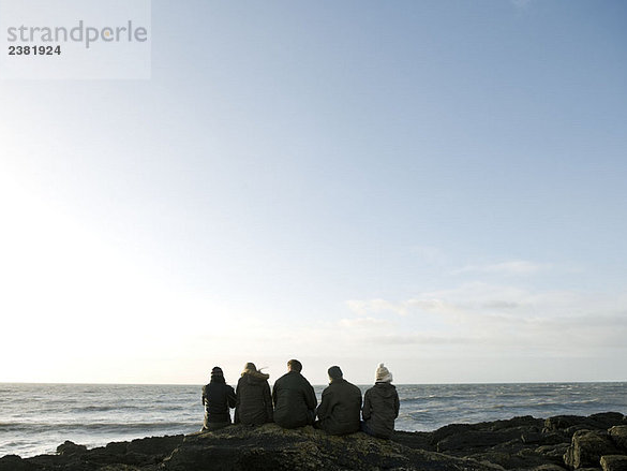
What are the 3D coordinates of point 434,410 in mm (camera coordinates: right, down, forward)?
(10091, 14582, 44732)

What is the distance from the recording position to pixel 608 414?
2200 centimetres

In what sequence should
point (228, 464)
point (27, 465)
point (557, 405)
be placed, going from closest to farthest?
point (228, 464)
point (27, 465)
point (557, 405)

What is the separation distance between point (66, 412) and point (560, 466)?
4621 cm

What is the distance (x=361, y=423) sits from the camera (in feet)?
31.7

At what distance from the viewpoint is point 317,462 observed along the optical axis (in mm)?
8343

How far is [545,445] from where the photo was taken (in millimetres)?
15531

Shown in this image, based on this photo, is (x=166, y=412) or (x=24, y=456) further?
(x=166, y=412)

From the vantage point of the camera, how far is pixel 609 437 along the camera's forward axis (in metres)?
13.0

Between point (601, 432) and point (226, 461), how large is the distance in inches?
405

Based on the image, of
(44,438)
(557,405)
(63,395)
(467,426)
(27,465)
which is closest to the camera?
(27,465)

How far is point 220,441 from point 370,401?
2.69m

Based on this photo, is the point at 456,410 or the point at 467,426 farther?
the point at 456,410

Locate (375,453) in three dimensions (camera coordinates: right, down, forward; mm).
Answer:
(1033, 3622, 8918)

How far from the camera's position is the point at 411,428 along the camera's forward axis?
3185 centimetres

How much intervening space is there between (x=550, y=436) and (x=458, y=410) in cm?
2979

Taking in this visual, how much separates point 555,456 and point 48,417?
134 feet

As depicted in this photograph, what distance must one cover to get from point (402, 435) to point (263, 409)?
13.1 metres

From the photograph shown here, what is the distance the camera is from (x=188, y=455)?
8886 millimetres

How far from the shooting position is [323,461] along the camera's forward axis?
8.41 metres

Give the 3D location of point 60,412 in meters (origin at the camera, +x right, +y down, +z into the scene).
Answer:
(-22.77, 15.94, 48.13)

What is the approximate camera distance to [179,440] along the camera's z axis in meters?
16.6
